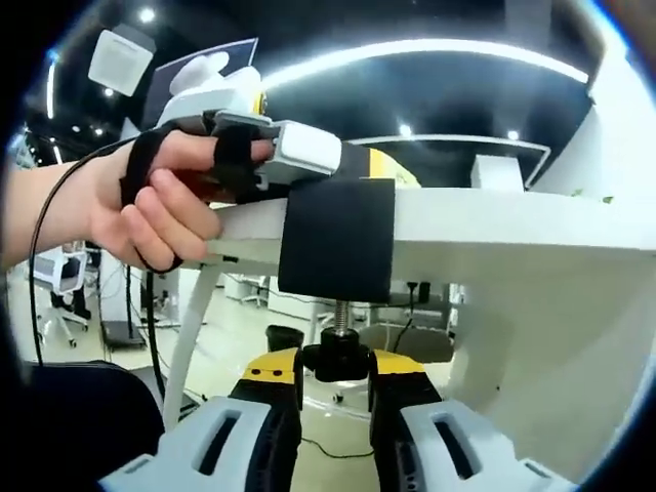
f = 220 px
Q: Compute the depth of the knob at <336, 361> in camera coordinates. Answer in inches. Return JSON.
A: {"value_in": 3.9}
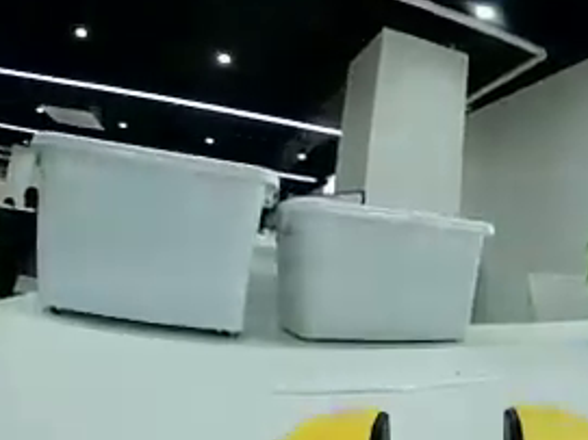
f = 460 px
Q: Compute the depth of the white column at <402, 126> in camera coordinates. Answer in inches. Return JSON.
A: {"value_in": 123.0}
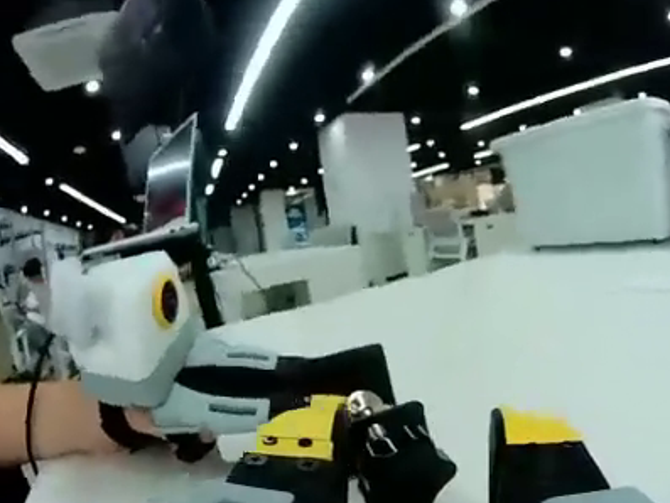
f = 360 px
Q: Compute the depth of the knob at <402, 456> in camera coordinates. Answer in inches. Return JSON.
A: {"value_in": 4.0}
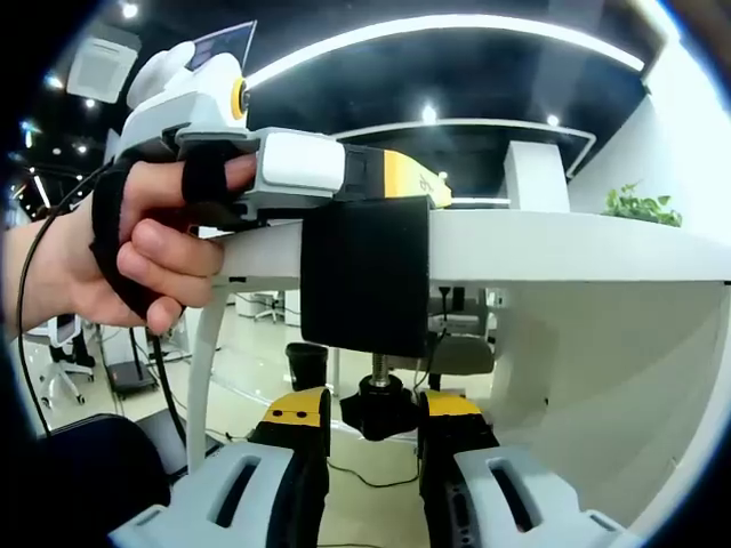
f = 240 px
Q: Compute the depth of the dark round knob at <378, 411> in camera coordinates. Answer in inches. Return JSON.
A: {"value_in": 3.6}
